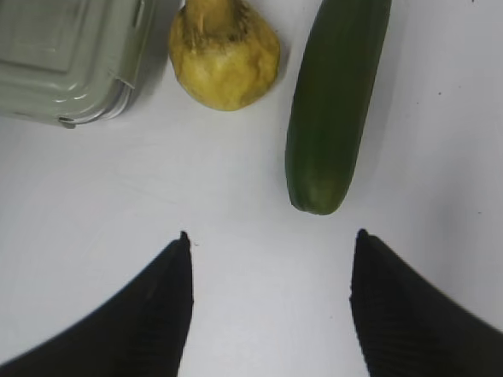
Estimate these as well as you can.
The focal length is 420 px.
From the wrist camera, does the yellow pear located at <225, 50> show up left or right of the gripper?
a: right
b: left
b: left
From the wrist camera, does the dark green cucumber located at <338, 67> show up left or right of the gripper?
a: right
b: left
a: right
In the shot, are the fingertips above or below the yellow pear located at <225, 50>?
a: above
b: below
b: below
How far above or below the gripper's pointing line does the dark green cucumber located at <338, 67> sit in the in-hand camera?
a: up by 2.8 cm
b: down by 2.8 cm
a: up by 2.8 cm
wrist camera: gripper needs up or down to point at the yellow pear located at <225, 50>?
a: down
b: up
b: up
